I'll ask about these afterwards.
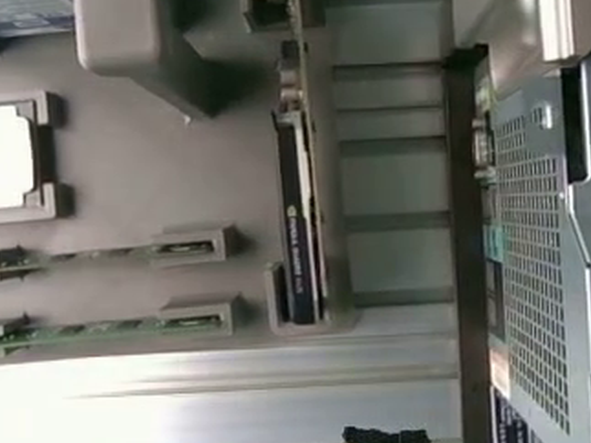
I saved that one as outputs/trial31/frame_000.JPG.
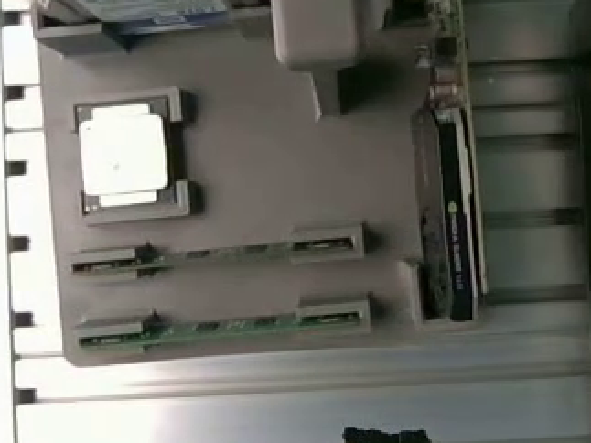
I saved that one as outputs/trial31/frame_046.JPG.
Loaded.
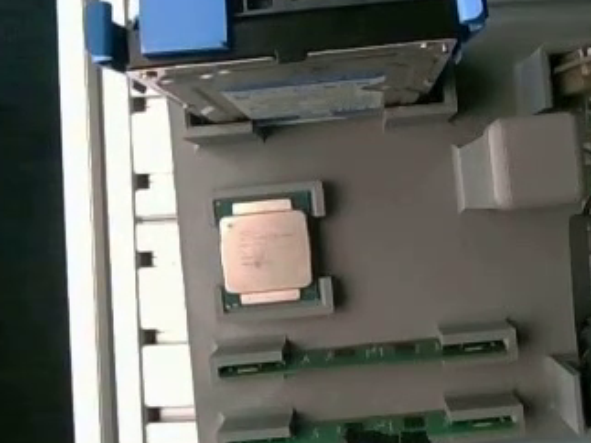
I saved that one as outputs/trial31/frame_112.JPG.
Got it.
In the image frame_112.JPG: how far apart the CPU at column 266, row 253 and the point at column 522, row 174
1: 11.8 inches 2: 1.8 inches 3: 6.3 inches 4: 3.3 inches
3
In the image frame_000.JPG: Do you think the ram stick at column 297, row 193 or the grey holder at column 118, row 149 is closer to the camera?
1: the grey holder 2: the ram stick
2
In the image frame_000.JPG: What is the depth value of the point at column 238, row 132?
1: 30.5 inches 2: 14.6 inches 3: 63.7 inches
2
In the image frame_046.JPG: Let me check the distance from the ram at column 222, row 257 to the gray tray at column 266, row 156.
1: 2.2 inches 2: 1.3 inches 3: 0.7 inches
1
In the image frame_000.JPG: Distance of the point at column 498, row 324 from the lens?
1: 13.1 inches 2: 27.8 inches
1
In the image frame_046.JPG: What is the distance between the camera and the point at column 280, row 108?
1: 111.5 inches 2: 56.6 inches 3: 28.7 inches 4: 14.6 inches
4
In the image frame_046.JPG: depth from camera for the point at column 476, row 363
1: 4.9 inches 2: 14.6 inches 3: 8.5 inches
2
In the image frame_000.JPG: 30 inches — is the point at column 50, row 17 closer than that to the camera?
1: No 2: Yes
2
